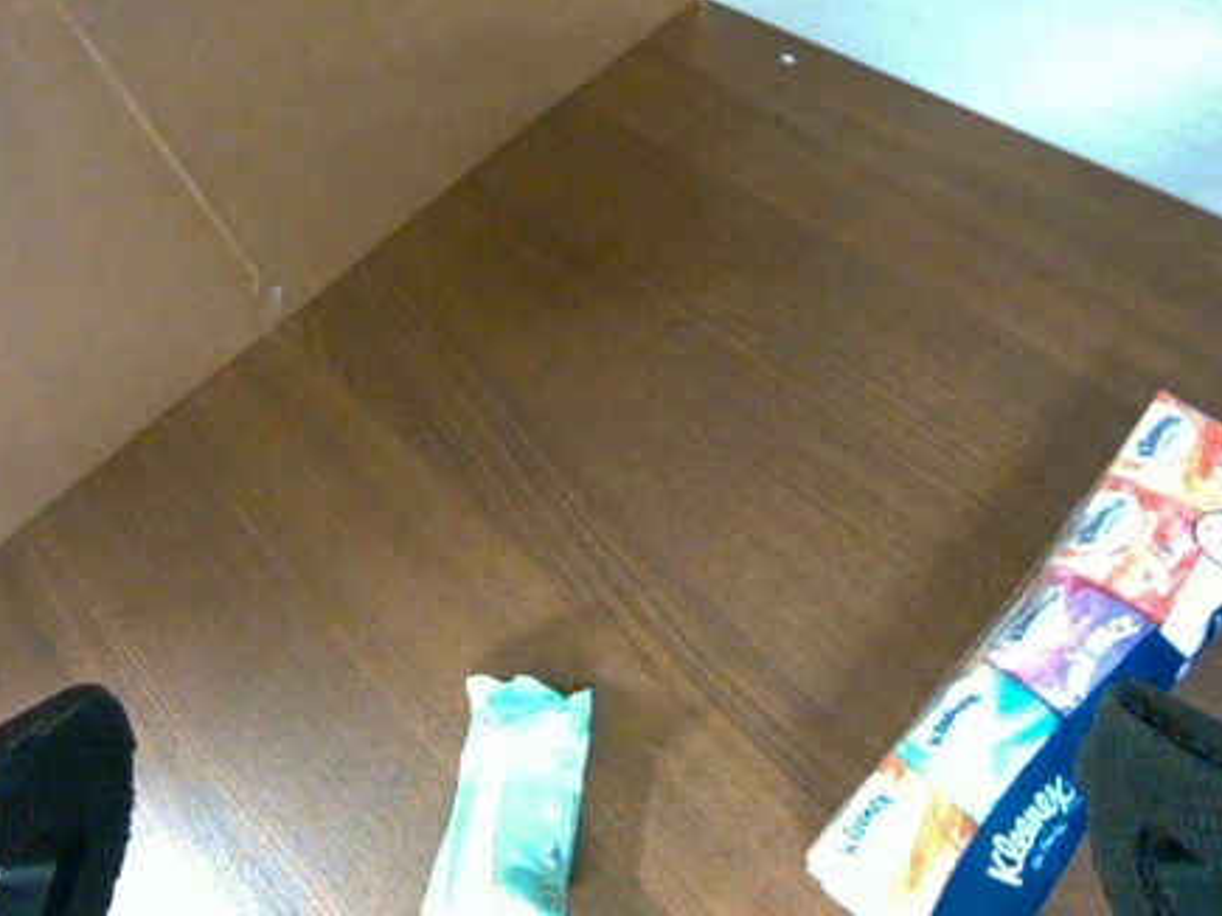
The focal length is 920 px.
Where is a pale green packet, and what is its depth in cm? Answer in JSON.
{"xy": [512, 830], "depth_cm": 38.0}
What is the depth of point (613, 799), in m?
0.42
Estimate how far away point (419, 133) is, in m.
0.61
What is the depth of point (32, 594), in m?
0.52
